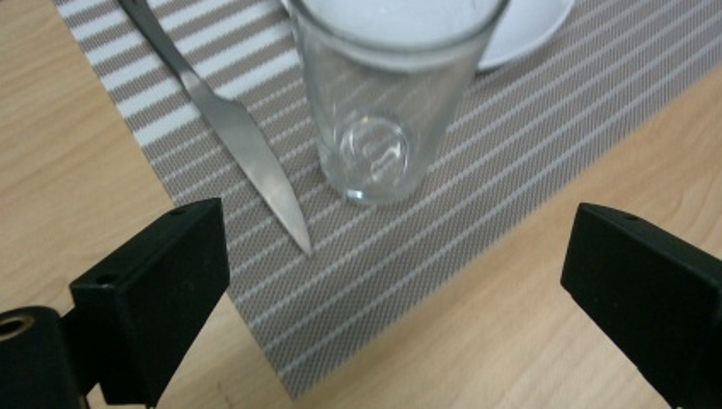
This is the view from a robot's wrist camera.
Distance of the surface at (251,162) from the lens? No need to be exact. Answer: approximately 19 cm
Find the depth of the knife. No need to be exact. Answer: approximately 20 cm
